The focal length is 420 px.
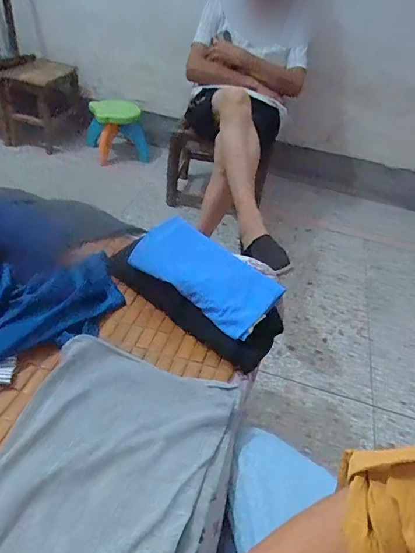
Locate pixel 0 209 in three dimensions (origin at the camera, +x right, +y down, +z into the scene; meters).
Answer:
(-0.367, -0.119, 0.737)

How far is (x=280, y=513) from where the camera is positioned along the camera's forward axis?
49.2 centimetres

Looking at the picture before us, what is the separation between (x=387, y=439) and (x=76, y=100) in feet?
6.617

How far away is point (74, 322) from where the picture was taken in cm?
61.1

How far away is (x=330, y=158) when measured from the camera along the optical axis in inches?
82.84

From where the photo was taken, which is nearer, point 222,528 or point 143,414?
point 222,528

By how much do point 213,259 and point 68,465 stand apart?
37.9cm

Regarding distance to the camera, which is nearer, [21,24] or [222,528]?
[222,528]

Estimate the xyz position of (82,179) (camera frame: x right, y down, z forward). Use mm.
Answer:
(-582, -452, 1933)

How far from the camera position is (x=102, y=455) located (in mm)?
479

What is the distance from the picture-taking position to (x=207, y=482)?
47.5 cm

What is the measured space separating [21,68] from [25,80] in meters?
0.053

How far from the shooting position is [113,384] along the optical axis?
54.2 centimetres

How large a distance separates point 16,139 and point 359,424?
1939mm

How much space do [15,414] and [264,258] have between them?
2.535ft

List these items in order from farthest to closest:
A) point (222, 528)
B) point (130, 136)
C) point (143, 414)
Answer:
point (130, 136)
point (143, 414)
point (222, 528)

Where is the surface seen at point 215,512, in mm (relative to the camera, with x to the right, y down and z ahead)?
(9, 268, 470)

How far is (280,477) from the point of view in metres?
0.510

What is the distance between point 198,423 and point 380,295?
3.913ft

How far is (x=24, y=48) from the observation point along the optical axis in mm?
2099

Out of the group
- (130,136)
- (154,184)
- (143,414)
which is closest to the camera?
(143,414)

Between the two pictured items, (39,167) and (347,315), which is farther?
(39,167)

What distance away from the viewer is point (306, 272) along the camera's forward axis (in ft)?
5.110
